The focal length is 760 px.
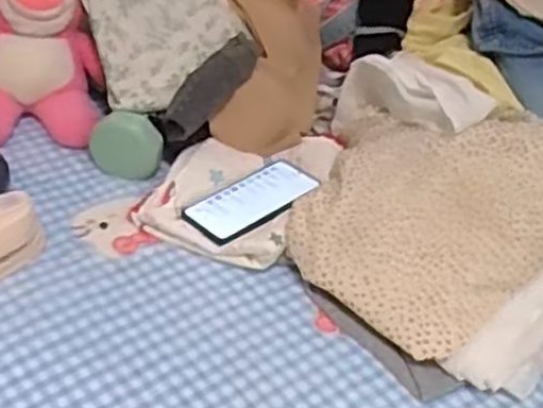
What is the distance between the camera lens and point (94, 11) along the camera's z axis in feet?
3.05

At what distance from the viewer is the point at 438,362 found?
73.8 cm

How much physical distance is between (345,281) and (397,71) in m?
0.27

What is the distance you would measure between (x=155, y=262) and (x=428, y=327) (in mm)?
293

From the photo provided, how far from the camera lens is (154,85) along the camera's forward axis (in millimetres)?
920

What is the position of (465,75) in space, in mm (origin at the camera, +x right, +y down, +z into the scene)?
(228, -150, 896)

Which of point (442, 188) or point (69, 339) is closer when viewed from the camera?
point (69, 339)

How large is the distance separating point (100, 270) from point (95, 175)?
15.9 cm

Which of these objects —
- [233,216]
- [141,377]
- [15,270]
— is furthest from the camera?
[233,216]

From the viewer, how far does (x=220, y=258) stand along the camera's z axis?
824mm

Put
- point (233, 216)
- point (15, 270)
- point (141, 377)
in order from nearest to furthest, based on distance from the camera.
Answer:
point (141, 377) → point (15, 270) → point (233, 216)

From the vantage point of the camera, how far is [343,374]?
73.8cm

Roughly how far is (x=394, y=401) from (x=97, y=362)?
0.28 metres

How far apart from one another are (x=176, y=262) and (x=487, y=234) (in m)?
0.32

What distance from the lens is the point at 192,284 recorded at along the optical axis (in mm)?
806

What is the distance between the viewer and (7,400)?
0.67m

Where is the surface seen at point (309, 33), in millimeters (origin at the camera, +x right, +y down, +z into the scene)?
(55, -244, 1098)

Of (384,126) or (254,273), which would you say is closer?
(254,273)

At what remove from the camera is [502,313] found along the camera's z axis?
2.498 ft

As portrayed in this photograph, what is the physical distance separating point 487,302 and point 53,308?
1.389 feet

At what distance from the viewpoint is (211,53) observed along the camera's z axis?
3.090 feet

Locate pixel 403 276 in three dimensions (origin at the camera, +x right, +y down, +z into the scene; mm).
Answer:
(131, 72, 760)
